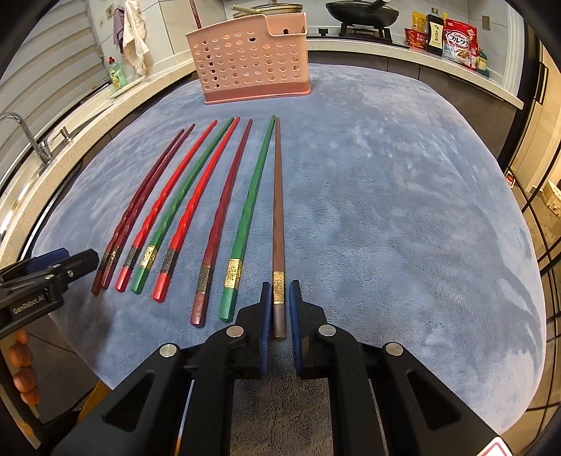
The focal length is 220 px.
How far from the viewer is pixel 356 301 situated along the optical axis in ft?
0.38

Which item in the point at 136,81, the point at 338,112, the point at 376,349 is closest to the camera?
the point at 376,349

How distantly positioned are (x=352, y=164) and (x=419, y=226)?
0.08 m

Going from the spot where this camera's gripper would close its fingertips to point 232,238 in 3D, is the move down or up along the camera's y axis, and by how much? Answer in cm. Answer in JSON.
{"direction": "up", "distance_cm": 3.5}

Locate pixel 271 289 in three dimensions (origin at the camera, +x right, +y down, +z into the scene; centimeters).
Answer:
(-0.6, 2.9, 11.7)

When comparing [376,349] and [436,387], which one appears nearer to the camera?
[436,387]

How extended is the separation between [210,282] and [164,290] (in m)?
0.04

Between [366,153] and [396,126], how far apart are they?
0.283ft

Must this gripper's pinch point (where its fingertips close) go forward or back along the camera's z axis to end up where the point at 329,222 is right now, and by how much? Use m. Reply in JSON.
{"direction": "forward", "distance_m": 0.020}

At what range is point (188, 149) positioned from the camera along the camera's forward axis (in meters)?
0.23

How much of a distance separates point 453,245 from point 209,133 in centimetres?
28.7

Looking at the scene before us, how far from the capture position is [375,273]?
12.4 centimetres

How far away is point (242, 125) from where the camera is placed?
0.807 feet

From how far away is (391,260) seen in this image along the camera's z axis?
12.7cm

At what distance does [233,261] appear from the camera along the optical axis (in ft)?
0.45

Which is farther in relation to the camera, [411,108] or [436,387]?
[411,108]

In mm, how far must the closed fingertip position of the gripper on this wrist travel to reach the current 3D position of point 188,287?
63

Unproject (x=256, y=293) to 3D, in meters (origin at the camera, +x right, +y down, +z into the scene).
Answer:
(-0.015, 0.034, 0.127)

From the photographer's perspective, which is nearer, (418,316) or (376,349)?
(376,349)

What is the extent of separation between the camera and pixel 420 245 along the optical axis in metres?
0.13

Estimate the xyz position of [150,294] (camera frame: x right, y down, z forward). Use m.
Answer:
(-0.094, 0.042, 0.131)

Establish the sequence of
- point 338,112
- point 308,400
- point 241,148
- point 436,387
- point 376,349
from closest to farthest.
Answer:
point 436,387 < point 376,349 < point 308,400 < point 241,148 < point 338,112

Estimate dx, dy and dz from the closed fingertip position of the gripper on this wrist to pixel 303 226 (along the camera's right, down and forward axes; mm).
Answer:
(14, -43, 21)

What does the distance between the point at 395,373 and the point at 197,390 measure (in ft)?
0.19

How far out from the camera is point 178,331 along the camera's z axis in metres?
0.12

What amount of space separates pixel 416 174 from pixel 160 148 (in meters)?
0.31

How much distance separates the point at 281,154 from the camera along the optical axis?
0.20m
